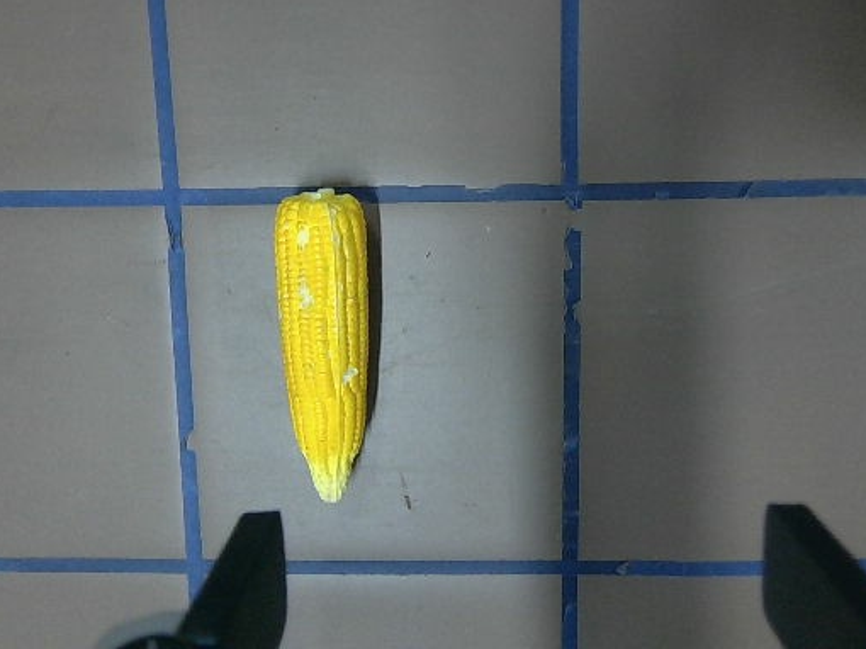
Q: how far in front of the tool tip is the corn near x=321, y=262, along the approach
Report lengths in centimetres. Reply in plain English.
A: Looking down the gripper's axis, the fingertips are behind the corn near x=321, y=262 by 27.0 cm.
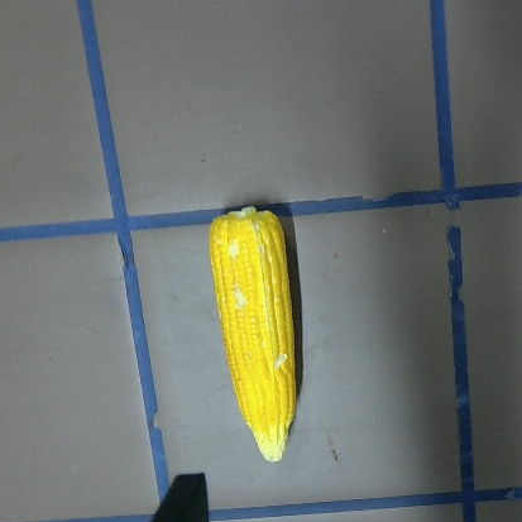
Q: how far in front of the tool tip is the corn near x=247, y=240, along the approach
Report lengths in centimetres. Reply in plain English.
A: Looking down the gripper's axis, the fingertips are behind the corn near x=247, y=240 by 21.4 cm.
